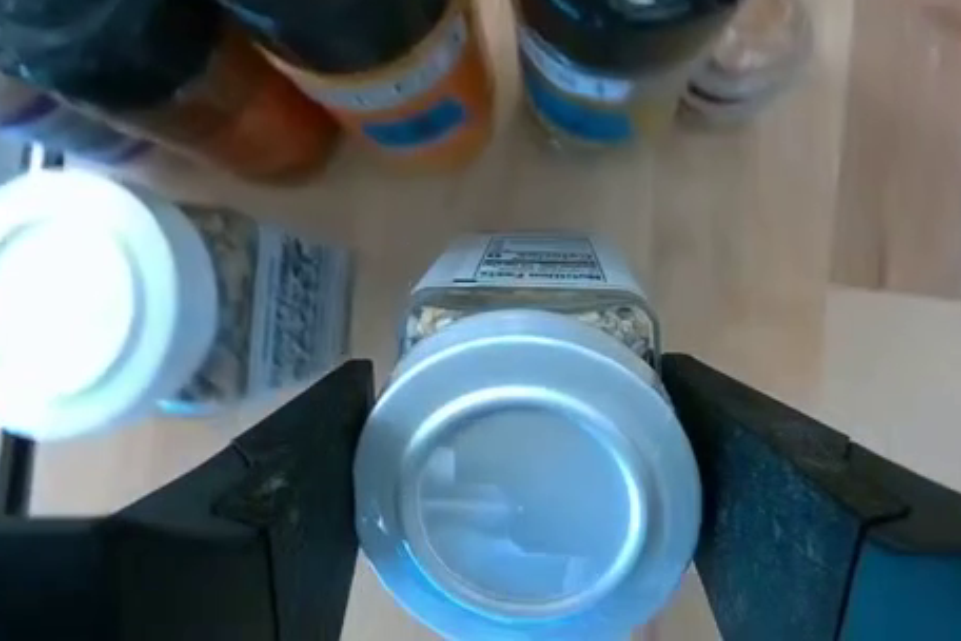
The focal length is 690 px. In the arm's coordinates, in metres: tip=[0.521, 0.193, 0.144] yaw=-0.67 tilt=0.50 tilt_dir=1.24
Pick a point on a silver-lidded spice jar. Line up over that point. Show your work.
Silver-lidded spice jar: pixel (527, 473)
Spot straight below the gripper: (512, 386)
Offset right in the image ≈ 0.004 m
Offset up in the image ≈ -0.008 m
Image right, in the arm's axes = (cos(yaw), sin(yaw)) = (cos(-0.67), sin(-0.67)) = (0.784, -0.621)
Image up, in the arm's axes = (-sin(yaw), cos(yaw)) = (0.621, 0.784)
Move = offset right × image right + offset up × image up = 0.004 × (0.784, -0.621) + (-0.008) × (0.621, 0.784) = (-0.002, -0.009) m
Goal = tip + move = (0.521, 0.193) + (-0.002, -0.009) = (0.519, 0.184) m
Distance to move = √((-0.002)² + (-0.009)²) = 0.009 m
Lined up before the move (within 0.02 m)? 0.009 < 0.02, so yes
